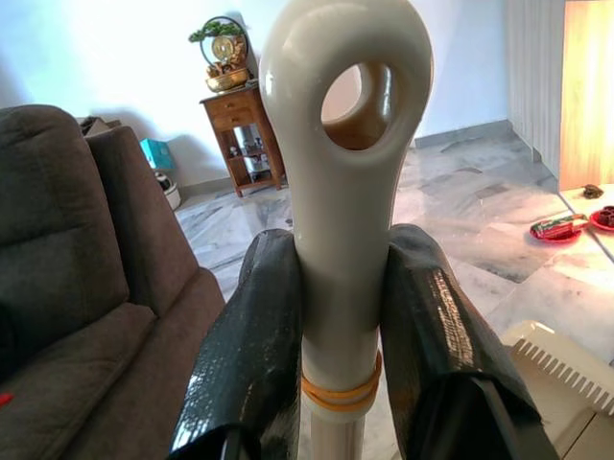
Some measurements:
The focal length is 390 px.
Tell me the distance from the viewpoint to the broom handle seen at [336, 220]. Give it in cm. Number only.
7.3
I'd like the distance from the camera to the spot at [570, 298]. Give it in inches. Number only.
43.6
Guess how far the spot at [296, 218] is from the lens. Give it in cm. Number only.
8.1
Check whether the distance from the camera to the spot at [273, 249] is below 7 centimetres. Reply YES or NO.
NO
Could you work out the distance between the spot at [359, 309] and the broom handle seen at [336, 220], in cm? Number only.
2.3
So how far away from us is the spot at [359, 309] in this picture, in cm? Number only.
8.5
